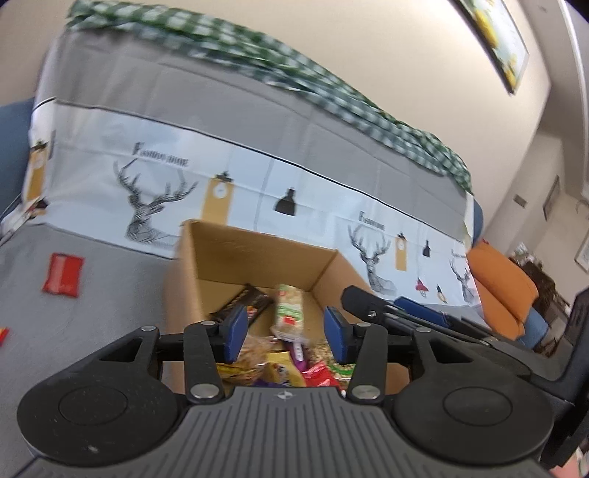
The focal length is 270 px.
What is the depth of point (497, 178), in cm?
142.7
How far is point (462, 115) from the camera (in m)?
1.02
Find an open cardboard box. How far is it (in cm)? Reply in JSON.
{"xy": [257, 253], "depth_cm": 42.4}
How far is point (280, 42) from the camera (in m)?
0.64
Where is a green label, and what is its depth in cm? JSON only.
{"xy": [290, 313], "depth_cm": 39.0}
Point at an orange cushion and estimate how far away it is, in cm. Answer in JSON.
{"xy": [504, 287], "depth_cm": 98.9}
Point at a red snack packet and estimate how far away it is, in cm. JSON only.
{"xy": [62, 274], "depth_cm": 28.8}
